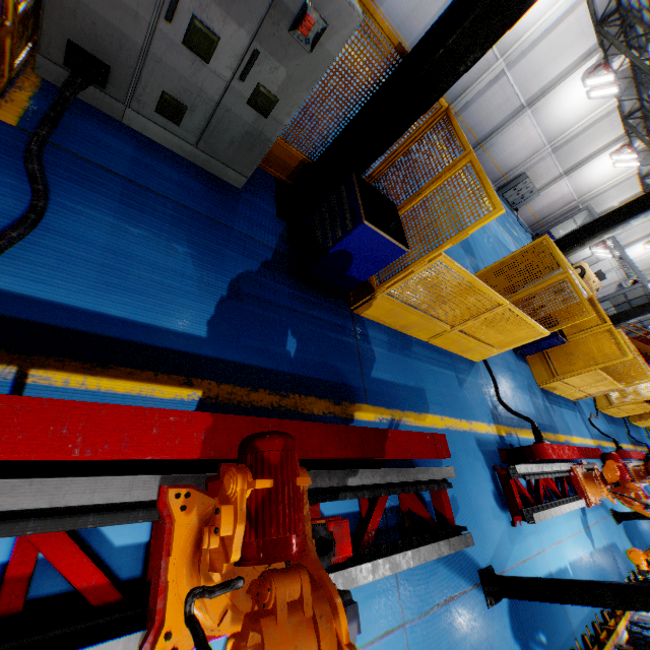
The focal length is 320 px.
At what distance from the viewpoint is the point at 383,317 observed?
5.04m

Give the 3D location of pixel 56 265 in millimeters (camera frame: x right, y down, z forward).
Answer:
(-1986, -439, 2402)

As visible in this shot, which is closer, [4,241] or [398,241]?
[4,241]

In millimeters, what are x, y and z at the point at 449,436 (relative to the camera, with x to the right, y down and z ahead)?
(1942, 1736, 5074)

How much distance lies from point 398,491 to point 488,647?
7.33 feet

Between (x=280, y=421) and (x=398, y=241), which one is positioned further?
(x=398, y=241)

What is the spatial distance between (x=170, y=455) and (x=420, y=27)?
2242 centimetres

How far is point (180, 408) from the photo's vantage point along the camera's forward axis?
8.38 ft

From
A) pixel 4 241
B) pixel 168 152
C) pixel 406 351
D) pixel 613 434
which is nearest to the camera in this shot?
pixel 4 241

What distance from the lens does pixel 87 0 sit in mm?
2578

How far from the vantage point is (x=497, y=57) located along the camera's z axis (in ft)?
59.3

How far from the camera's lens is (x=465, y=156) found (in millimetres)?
3906

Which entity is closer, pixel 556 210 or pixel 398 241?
pixel 398 241

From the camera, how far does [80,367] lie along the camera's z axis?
2.23 metres

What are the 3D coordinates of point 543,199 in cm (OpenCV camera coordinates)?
(1858, -1065, 2759)

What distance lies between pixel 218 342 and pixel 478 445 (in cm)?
483

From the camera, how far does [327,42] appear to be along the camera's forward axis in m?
2.97

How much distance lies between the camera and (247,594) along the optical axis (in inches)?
63.3

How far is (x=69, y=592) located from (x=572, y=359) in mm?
11252

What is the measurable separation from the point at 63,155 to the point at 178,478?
288 cm

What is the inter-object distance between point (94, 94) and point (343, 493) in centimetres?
444

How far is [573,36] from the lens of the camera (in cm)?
1756

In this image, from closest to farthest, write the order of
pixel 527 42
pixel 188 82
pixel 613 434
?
pixel 188 82 < pixel 613 434 < pixel 527 42
